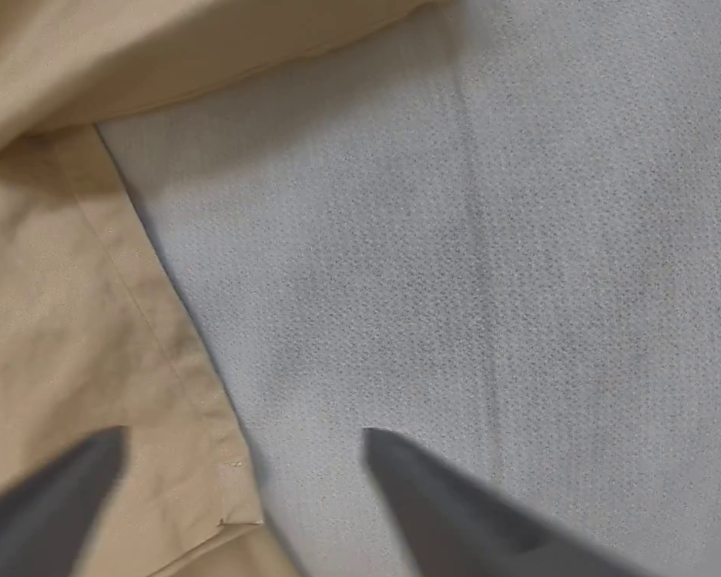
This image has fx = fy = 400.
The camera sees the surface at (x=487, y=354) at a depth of 12.3 cm.
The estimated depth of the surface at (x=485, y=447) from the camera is 12.5 cm.
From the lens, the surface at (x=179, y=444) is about 13.2 cm away.
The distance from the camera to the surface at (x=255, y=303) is 13.1 cm.
